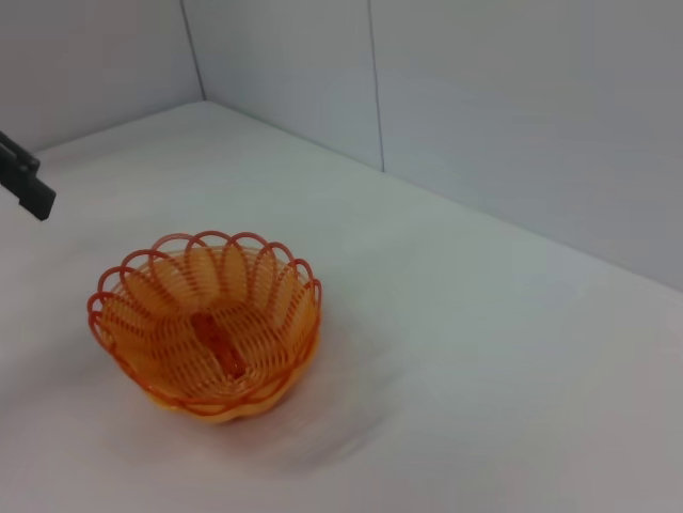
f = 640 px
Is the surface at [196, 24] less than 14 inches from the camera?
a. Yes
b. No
b. No
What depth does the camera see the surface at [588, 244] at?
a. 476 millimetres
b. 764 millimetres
a. 476 millimetres
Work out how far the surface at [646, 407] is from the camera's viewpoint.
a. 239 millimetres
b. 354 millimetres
b. 354 millimetres
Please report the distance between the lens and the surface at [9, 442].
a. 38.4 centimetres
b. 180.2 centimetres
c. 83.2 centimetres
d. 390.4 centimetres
a. 38.4 centimetres
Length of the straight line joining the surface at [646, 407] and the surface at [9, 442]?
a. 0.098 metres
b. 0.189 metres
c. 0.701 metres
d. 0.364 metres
d. 0.364 metres
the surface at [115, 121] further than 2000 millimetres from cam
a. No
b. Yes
a. No
